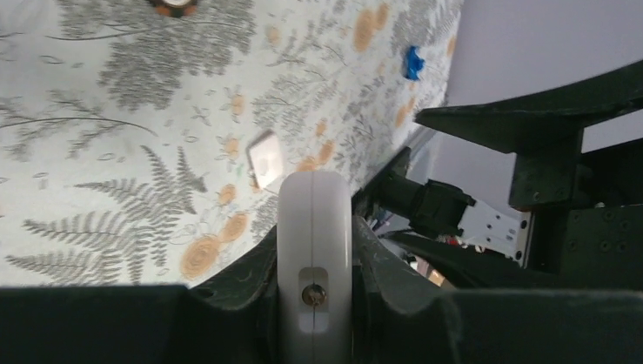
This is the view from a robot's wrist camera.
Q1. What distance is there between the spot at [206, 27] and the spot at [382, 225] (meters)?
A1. about 0.501 meters

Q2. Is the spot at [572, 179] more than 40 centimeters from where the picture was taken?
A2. no

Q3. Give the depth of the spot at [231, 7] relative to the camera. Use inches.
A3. about 9.9 inches

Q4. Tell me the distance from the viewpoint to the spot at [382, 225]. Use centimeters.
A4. about 67.3 centimeters

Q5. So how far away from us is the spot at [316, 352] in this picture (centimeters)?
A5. about 7.9 centimeters

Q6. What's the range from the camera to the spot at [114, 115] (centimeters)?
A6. about 21.3 centimeters

